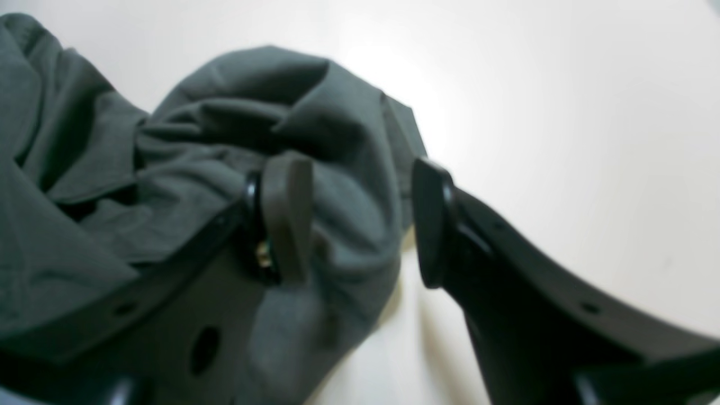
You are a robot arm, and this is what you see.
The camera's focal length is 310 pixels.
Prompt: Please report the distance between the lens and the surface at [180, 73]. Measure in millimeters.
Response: approximately 225 mm

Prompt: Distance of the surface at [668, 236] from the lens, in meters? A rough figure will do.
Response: approximately 0.19 m

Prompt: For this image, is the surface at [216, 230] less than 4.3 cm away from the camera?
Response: no

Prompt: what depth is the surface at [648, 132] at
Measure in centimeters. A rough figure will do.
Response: approximately 20 cm

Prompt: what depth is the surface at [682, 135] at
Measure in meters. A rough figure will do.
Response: approximately 0.20 m

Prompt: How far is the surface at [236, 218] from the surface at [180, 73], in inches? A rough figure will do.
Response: approximately 8 in

